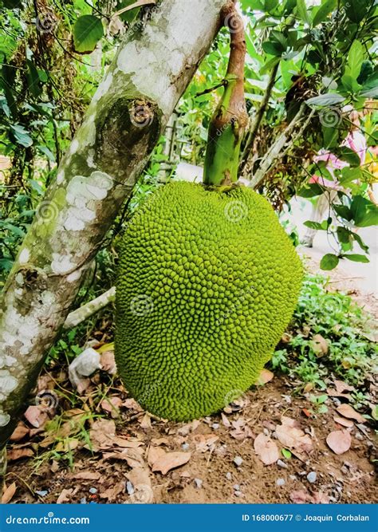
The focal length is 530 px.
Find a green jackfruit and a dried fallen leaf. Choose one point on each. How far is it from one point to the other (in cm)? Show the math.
Green jackfruit: at (202, 297), depth ~ 97.5 cm
Dried fallen leaf: at (167, 459), depth ~ 140.9 cm
Difference in the image plane ~ 46.7 cm
Depth difference = 140.9 - 97.5 = 43.4 cm
Straight-line distance = sqrt(difference in the image plane**2 + depth difference**2) = sqrt(46.7**2 + 43.4**2) = 63.8 cm
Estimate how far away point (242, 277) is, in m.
0.973
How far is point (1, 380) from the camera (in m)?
0.908
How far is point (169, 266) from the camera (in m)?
0.982
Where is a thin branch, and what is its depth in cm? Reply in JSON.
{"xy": [89, 309], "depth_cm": 129.7}
